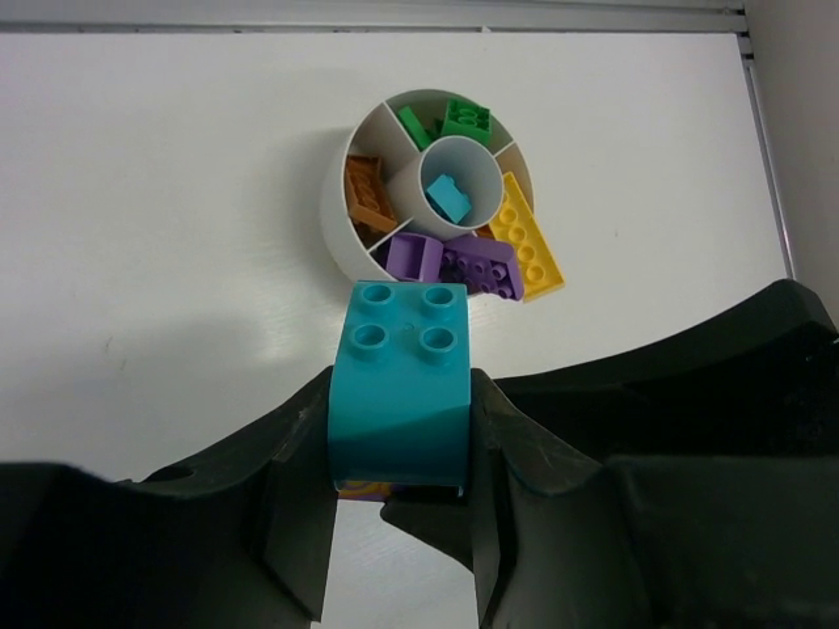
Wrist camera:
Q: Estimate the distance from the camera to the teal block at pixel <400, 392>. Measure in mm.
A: Looks like 115 millimetres.
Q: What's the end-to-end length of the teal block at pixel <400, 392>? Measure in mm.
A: It's about 52 millimetres long.
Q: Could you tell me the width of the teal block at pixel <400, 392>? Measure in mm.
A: Close to 32 millimetres.
